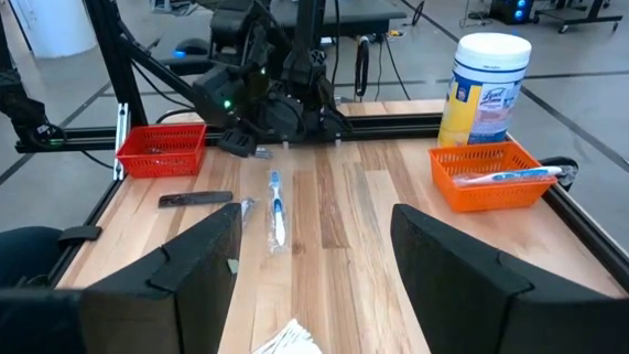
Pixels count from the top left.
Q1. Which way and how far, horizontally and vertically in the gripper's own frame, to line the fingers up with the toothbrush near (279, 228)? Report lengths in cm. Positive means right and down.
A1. [-1.7, 23.4]

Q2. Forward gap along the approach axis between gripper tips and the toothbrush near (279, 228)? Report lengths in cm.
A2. 37.0

